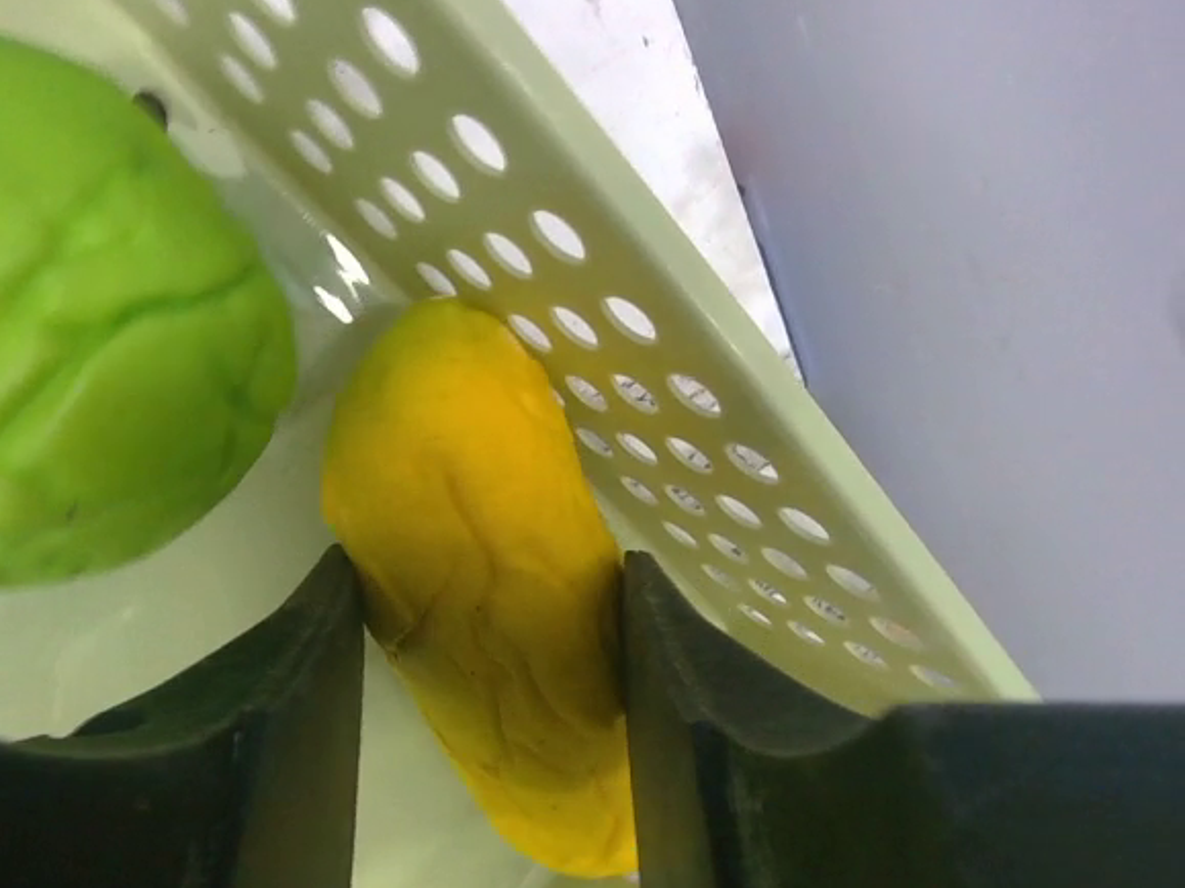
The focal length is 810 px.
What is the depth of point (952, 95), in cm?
16.9
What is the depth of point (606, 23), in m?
0.172
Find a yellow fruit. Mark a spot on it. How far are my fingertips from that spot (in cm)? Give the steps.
Where the fingertips would meet: at (504, 569), depth ≈ 14.9 cm
Yellow fruit: at (461, 510), depth ≈ 11.7 cm
Ahead = object depth - fingertip depth = 11.7 - 14.9 = -3.2 cm
Right of the fingertips ≈ -0.5 cm
Down from the fingertips ≈ -1.3 cm
Total distance = √(ahead² + right² + down²) = √((-3.2)² + (-0.5)² + (-1.3)²) = 3.5 cm
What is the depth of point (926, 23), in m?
0.166
